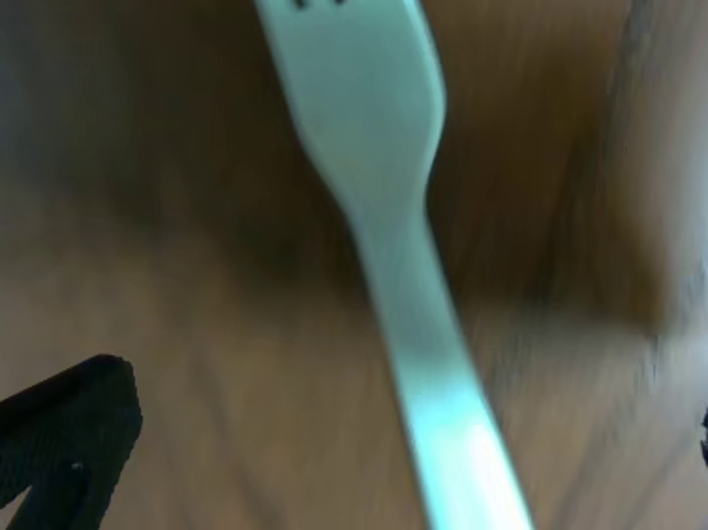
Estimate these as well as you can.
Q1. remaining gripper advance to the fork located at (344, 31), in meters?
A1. 0.025 m

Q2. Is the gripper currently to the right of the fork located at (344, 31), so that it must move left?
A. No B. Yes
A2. B

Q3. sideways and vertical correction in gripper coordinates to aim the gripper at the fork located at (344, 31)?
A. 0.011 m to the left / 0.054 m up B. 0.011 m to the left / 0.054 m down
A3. A

